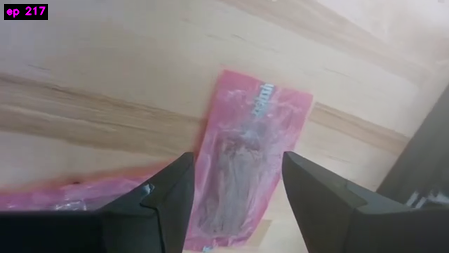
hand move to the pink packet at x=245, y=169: 0.3 centimeters right, 1.7 centimeters down and 2.2 centimeters forward.
